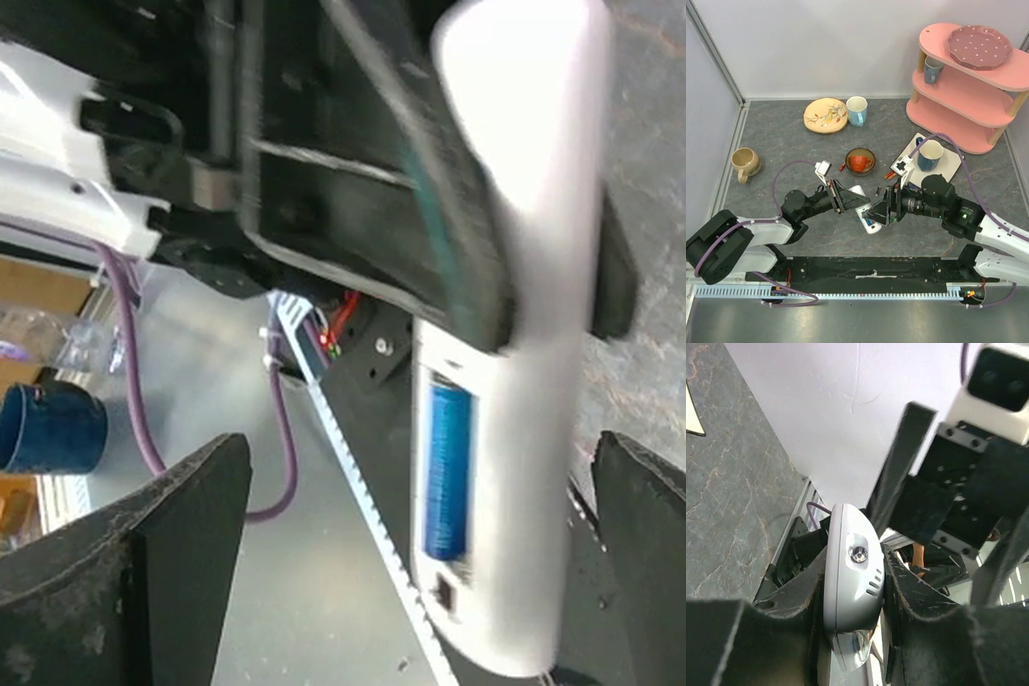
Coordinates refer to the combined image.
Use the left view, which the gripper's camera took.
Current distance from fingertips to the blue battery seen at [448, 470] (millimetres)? The blue battery seen at [448, 470] sits 12 millimetres from the gripper's fingertips.
